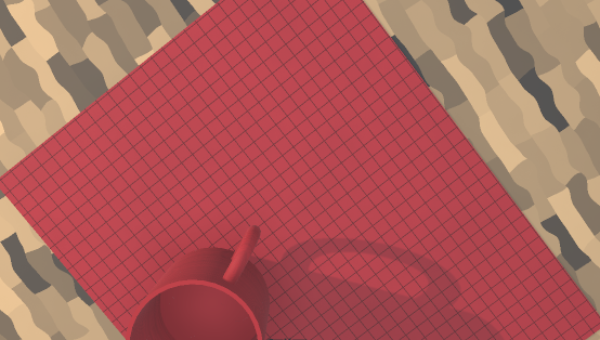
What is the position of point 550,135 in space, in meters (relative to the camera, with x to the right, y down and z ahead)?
(0.198, -0.027, 0.462)

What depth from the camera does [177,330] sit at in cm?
47.5

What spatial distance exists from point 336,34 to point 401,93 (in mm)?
69

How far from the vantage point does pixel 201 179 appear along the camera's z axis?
46.5 cm

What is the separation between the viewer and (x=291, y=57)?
0.455 meters

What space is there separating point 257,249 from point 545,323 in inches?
9.55

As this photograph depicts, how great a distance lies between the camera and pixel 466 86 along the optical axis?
18.03 inches

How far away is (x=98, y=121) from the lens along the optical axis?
0.460m

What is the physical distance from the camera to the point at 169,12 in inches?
17.78

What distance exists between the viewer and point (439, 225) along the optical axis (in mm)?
469

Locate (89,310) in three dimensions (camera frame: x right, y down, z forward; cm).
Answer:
(-17.2, 11.4, 47.8)

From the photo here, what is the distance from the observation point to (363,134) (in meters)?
0.461
